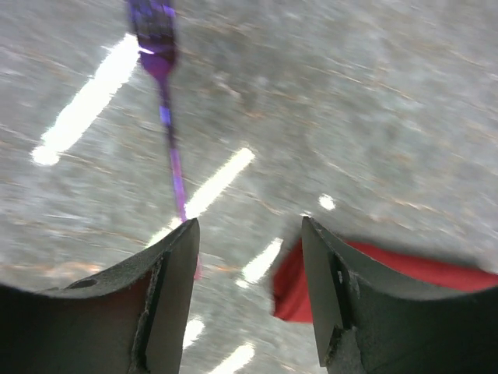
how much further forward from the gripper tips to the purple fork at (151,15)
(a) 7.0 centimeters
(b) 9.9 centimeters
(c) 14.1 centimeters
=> (b) 9.9 centimeters
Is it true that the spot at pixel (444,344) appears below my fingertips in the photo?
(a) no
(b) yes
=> (b) yes
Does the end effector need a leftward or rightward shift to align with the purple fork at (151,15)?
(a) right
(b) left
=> (b) left
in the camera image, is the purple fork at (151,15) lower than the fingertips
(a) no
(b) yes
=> (a) no
